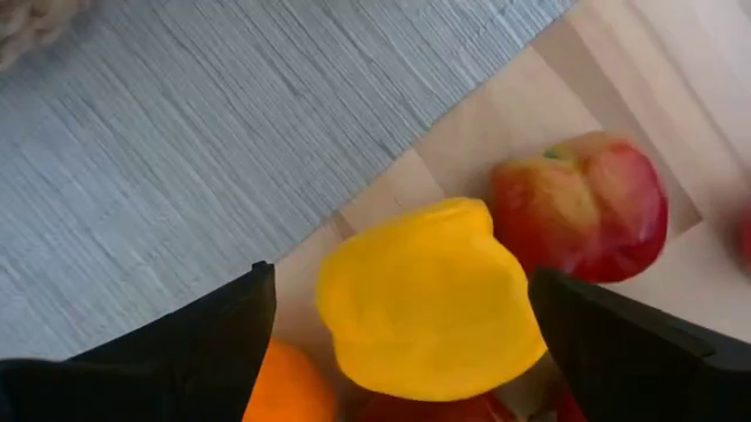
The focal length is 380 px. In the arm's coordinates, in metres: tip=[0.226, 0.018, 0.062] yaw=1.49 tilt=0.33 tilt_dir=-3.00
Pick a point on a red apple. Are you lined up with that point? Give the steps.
Red apple: at (580, 201)
Spot straight below the gripper: (407, 244)
Error right in the picture ≈ 0.064 m
Error up in the picture ≈ 0.021 m
Picture right, in the arm's axes = (cos(yaw), sin(yaw)) = (cos(1.49), sin(1.49)) = (0.081, 0.997)
Picture up, in the arm's axes = (-sin(yaw), cos(yaw)) = (-0.997, 0.081)
Move = error right * picture right + error up * picture up = 0.064 * (0.081, 0.997) + 0.021 * (-0.997, 0.081) = (-0.016, 0.066) m
Goal = tip + move = (0.226, 0.018) + (-0.016, 0.066) = (0.210, 0.084) m
Distance to move = sqrt((-0.016)^2 + 0.066^2) = 0.068 m
Lined up (within 0.02 m)? 0.068 >= 0.02, so no
